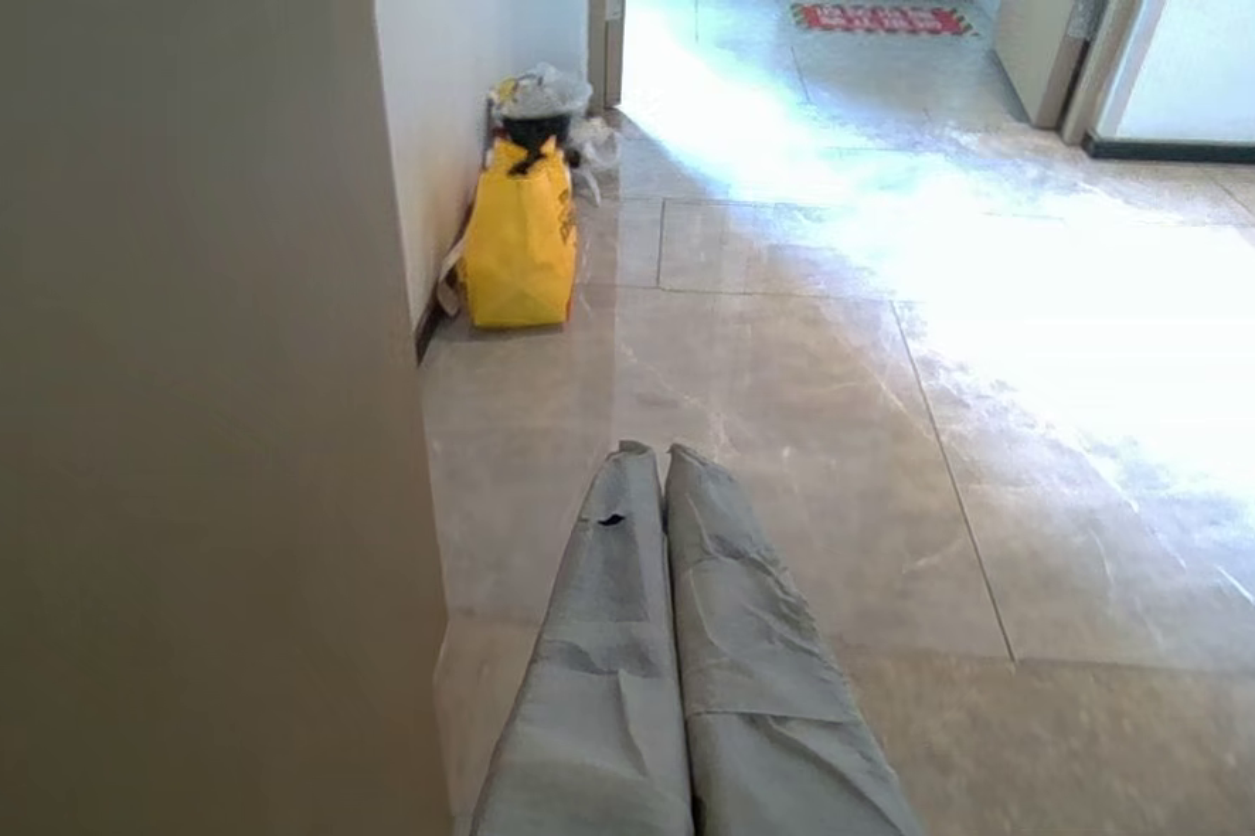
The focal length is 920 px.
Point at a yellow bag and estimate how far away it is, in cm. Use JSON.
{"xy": [523, 214], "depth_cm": 139.8}
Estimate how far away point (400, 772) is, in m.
0.651
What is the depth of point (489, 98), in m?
1.923
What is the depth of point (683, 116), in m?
2.403
